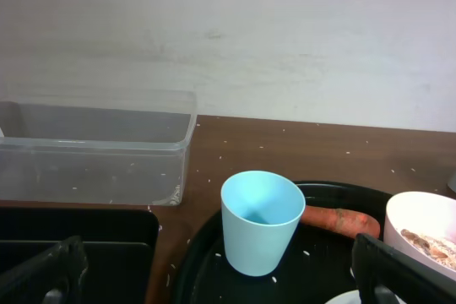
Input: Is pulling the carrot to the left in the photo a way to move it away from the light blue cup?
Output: No
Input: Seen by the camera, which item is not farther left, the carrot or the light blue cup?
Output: The carrot
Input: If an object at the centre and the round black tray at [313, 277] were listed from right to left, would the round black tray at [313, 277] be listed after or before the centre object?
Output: Before
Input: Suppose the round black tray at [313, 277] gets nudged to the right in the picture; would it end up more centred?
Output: No
